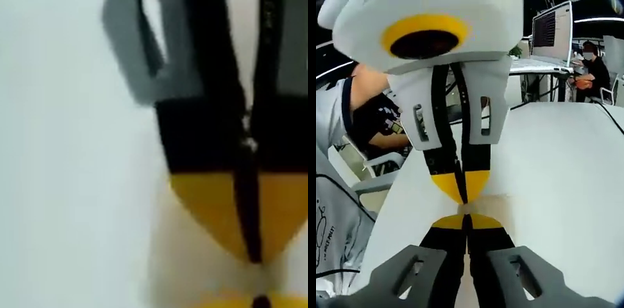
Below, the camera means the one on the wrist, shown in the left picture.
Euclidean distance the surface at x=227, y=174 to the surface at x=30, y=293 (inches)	5.4
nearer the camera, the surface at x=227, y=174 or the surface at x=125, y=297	surface at x=227, y=174
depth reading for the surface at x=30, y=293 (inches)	6.5
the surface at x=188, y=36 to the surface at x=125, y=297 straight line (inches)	5.0
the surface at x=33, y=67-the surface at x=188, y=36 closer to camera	surface at x=188, y=36
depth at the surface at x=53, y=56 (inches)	8.0
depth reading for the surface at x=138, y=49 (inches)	3.6
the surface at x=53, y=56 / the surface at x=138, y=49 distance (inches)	5.3
